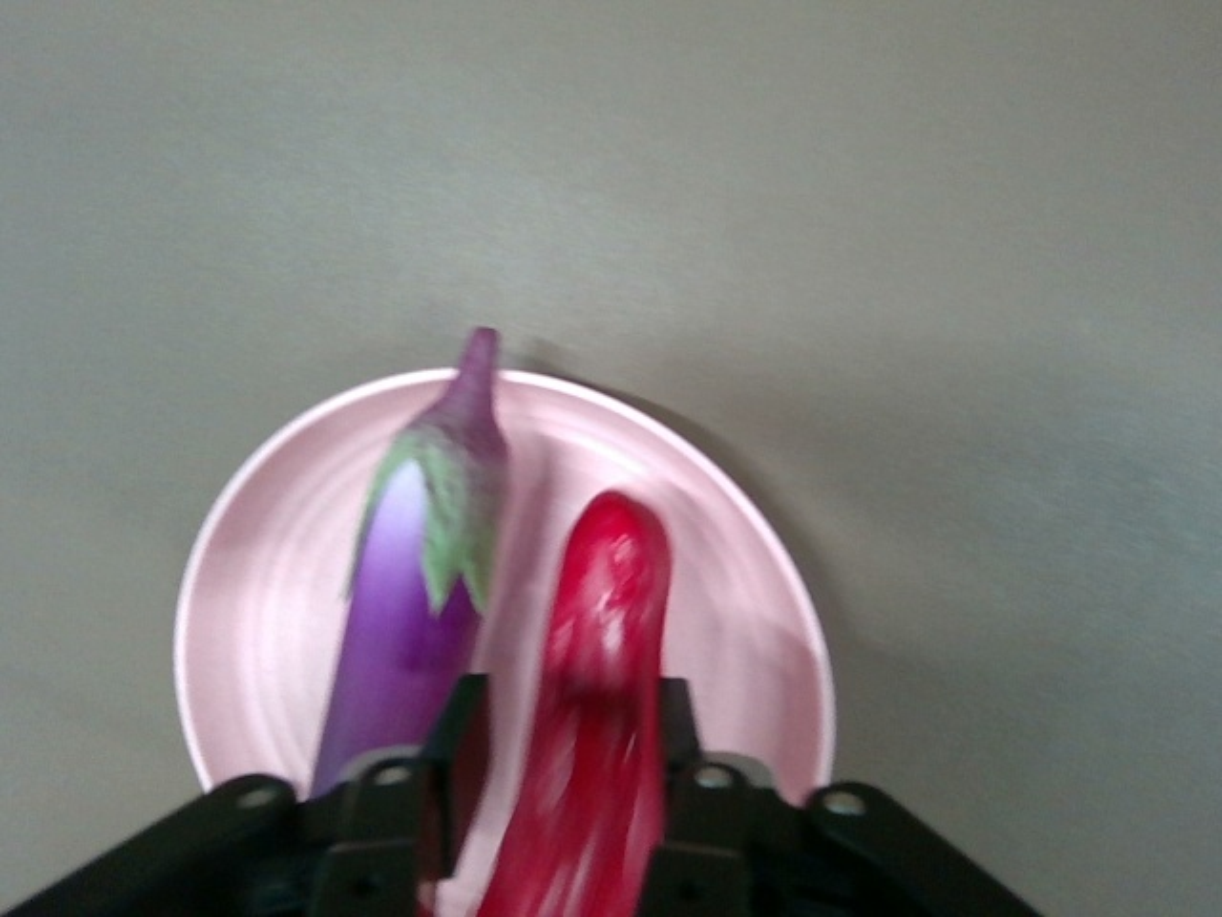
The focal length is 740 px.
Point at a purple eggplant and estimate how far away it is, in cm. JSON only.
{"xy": [403, 595], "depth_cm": 18.3}
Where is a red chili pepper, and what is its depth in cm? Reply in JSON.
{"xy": [600, 705], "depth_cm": 16.3}
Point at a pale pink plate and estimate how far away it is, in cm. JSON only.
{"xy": [287, 554], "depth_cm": 23.7}
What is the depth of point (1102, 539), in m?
0.213
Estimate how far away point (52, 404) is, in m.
0.254
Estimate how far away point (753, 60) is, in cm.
20.7
